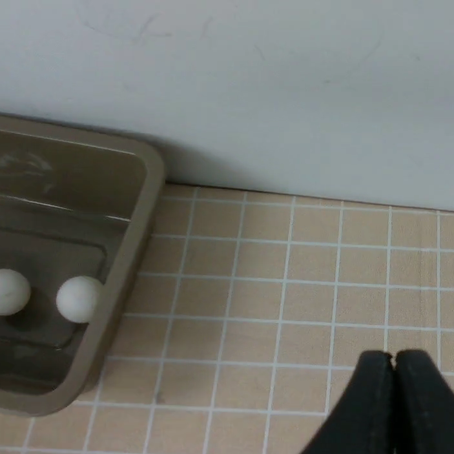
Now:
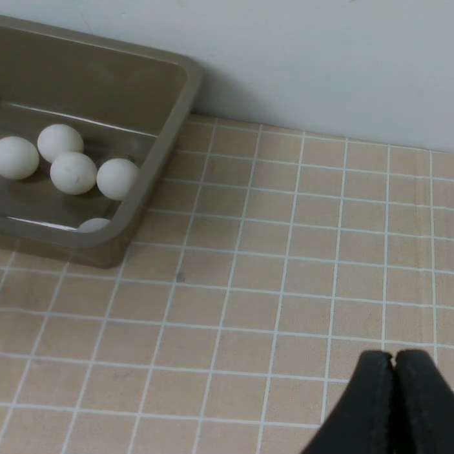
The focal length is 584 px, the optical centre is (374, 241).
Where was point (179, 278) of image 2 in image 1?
[159, 398]
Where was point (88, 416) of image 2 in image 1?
out of view
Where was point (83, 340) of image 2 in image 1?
out of view
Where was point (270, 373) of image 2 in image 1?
out of view
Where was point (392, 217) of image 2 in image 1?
[394, 305]
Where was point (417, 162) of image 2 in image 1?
[423, 229]
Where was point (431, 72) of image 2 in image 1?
[431, 146]
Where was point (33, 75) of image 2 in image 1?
out of view
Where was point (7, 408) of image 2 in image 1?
out of view
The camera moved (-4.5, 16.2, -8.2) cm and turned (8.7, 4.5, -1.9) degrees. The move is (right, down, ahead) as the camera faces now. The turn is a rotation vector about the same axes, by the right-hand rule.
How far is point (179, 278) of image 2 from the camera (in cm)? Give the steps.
In image 1: (159, 398)
Lens distortion: small
Without the rotation = (159, 398) rotated by (-8.7, -4.5, 1.9) degrees = (84, 497)
Shift in y = 497 - 278 = 219 px
Pixels from centre = 497 - 241 = 256 px
Depth = (focal length · move down - pixels from centre · move ahead) / shift = (584 · 16.2 - 256 · (-8.2)) / 219 = (9460.8 - (-2099.2)) / 219 = 11560 / 219 = 52.8 cm
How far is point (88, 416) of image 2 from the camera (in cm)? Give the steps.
In image 1: out of view, so can't triangulate
Estimated depth ≈ 45.6 cm
